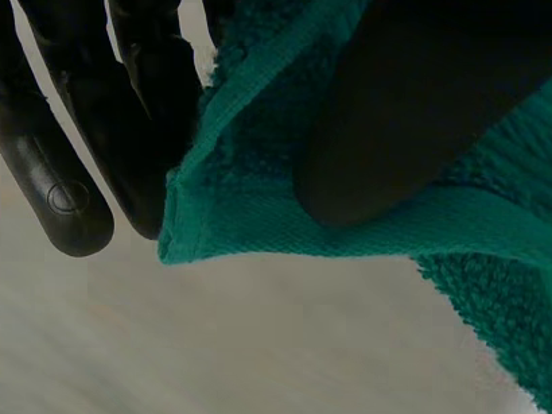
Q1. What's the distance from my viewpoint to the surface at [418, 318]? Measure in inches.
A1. Around 22.4 in.

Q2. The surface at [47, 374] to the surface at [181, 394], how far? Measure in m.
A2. approx 0.139 m

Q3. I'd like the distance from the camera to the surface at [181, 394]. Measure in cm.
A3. Roughly 53.2 cm from the viewpoint.

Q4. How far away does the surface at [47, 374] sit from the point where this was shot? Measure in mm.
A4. Somewhere near 509 mm.

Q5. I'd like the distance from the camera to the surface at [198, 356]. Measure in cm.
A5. 53.6 cm.

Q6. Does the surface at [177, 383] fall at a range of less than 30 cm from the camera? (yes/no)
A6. no

